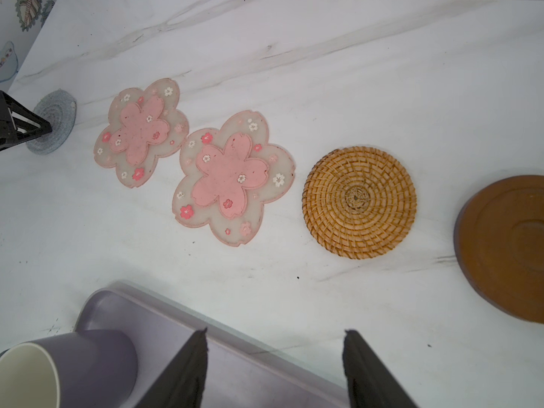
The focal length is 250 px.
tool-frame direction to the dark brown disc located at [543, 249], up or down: down
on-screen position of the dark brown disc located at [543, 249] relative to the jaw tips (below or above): above
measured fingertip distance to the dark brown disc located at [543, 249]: 23.8 centimetres
